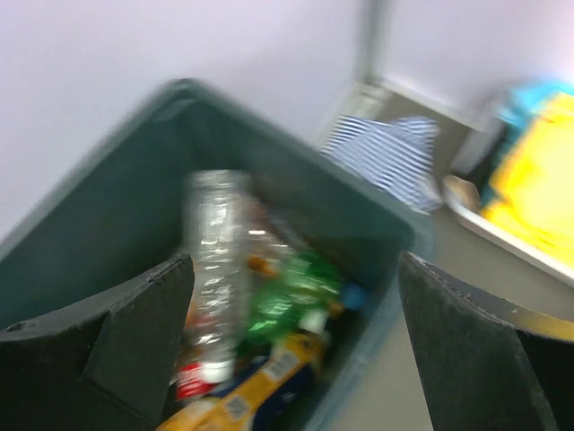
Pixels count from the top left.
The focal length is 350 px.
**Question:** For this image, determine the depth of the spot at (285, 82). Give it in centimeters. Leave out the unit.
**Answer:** 51.5

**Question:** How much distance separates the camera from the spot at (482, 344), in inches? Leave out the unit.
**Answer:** 3.1

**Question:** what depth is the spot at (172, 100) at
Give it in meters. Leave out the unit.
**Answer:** 0.320

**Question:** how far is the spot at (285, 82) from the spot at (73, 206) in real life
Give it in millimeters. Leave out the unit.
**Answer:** 337

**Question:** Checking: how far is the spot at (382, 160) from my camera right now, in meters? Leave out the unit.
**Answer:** 0.631

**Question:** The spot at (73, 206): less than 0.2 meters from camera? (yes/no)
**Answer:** no

